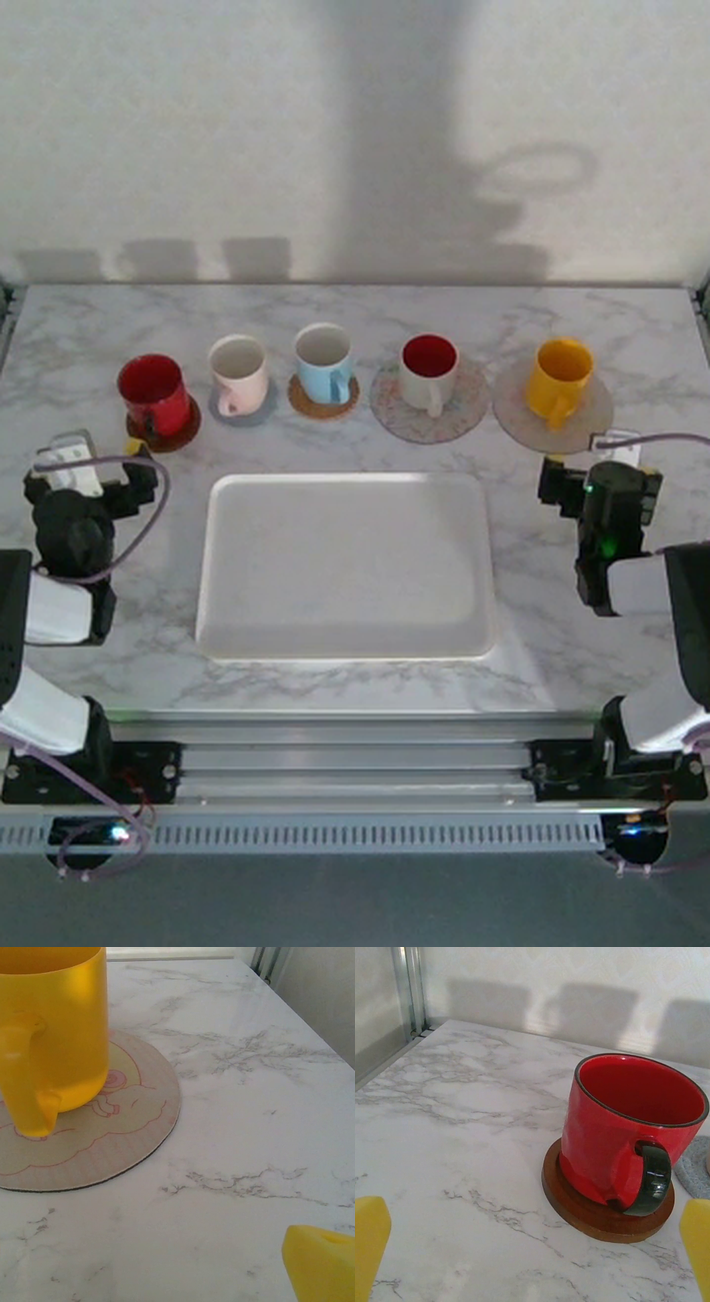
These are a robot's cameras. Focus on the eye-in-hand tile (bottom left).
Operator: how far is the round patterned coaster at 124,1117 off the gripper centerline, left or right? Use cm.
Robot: left: 1 centimetre
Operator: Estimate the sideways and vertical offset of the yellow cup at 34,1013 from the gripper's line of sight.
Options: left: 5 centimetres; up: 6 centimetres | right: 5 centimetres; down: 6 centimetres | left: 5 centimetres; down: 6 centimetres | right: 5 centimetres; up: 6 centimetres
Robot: left: 5 centimetres; up: 6 centimetres
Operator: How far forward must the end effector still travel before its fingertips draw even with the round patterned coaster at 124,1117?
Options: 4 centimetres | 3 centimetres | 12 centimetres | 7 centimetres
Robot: 12 centimetres
